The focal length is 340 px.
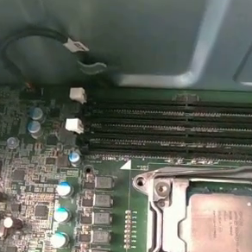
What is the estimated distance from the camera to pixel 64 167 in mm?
209

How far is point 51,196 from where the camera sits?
0.20m

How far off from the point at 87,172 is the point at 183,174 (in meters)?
0.06

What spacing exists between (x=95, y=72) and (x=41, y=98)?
41 millimetres

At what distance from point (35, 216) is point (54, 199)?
14 millimetres

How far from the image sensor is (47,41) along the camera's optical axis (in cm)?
18.5

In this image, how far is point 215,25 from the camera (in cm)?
16.9

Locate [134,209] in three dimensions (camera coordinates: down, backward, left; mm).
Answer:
(49, -199, -5)

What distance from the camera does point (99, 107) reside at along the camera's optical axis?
0.22 metres

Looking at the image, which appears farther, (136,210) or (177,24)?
(136,210)

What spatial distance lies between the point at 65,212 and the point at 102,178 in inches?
1.14

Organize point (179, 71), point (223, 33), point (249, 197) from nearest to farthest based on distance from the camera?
1. point (223, 33)
2. point (249, 197)
3. point (179, 71)

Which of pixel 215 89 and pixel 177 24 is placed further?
pixel 215 89

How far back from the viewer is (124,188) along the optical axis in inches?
8.04

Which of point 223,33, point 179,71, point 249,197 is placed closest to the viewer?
point 223,33

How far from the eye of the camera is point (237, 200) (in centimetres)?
19.2

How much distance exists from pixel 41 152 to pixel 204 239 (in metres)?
0.11

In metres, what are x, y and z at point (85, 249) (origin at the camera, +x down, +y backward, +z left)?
(0.070, -0.191, 0.023)

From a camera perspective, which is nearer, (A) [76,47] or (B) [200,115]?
(A) [76,47]

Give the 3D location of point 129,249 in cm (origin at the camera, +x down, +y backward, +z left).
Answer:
(7.0, -19.2, -0.2)

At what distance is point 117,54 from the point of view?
20.1 cm

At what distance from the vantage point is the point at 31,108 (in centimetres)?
22.2

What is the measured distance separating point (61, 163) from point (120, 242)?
59 millimetres
